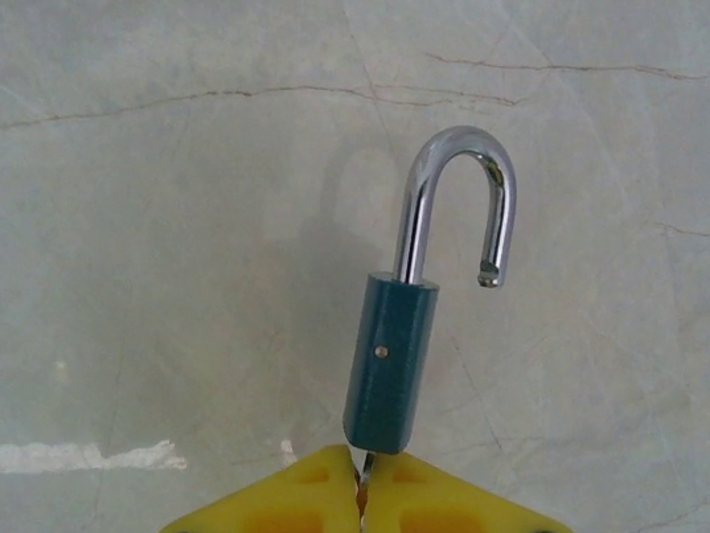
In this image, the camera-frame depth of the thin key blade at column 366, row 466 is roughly 0.082 m.
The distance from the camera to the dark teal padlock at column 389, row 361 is 0.074 m.
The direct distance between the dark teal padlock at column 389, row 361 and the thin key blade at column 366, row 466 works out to 0.020 m.
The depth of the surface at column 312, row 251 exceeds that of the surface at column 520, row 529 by 0.036 m.
